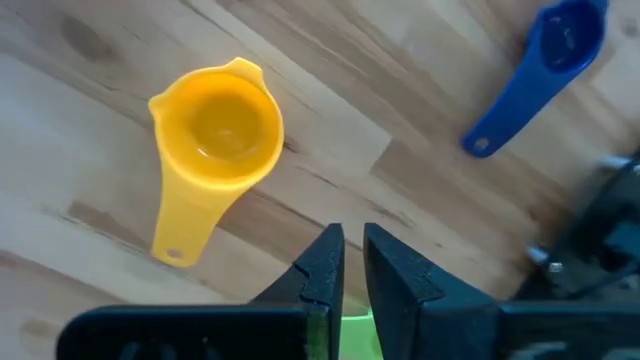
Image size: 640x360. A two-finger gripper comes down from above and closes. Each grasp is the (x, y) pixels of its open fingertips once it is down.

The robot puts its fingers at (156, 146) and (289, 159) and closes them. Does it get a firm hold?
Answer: Yes

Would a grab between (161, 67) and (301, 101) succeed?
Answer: No

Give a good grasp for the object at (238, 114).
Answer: [[155, 159], [285, 173]]

